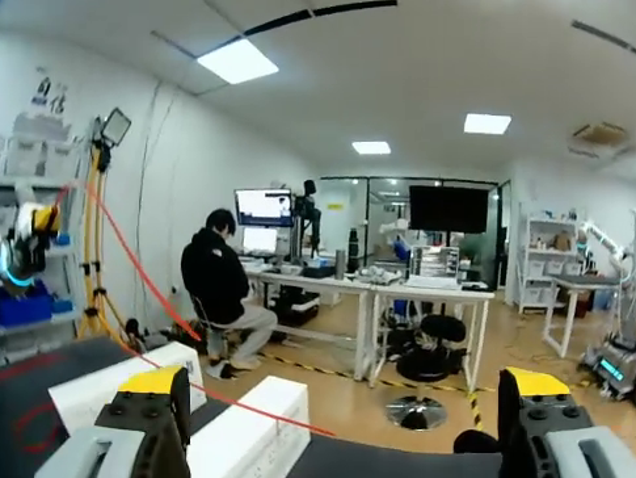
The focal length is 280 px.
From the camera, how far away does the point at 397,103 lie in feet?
9.411

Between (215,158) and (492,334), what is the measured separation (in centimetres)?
396.6

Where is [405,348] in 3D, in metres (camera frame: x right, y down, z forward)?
(0.801, 1.013, 2.323)

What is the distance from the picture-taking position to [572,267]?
2888 mm

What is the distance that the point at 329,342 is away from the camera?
2605 millimetres

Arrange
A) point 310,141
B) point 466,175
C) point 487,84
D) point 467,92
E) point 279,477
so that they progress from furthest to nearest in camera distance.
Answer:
point 466,175, point 310,141, point 467,92, point 487,84, point 279,477

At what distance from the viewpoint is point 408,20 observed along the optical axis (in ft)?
4.751

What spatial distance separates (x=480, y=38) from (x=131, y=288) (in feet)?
12.025

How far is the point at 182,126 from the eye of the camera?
2.692 metres

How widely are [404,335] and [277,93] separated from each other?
2979 mm

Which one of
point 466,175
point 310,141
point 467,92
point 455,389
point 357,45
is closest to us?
point 455,389

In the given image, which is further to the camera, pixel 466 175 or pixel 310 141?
pixel 466 175

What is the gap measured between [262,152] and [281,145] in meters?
0.623

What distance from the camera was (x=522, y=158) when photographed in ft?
11.795

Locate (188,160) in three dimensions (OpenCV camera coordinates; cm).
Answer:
(-150.4, -90.1, 284.9)

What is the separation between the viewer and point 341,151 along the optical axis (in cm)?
497.7

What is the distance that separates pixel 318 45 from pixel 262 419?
2.473 metres

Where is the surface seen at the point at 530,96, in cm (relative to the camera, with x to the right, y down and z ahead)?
(211.8, -152.2, 192.7)

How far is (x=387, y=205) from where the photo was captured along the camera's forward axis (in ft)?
17.935

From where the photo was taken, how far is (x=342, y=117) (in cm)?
346.4

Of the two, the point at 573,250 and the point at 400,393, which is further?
the point at 573,250

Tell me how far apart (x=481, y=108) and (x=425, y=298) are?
7.882ft

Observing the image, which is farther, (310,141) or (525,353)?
(310,141)
